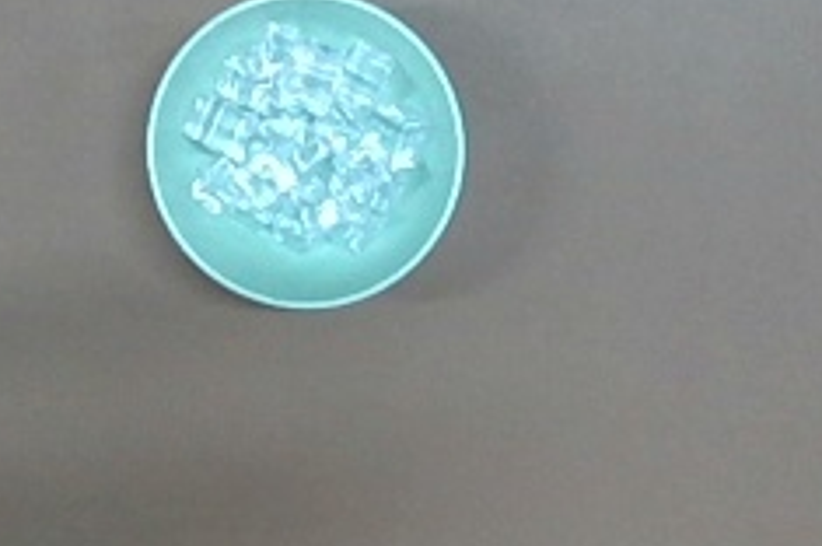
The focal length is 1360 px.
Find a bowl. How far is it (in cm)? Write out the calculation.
Location: (232, 180)
Edge pixels: (148, 150), (463, 150)
Apparent size = 463 - 148 = 315 px
Real size ~ 13.6 cm
Distance = focal length * real size / apparent size = 1360 * 13.6 / 315 = 58.7 cm
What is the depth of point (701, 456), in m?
0.649
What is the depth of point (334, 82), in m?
0.597
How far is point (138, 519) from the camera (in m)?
0.657
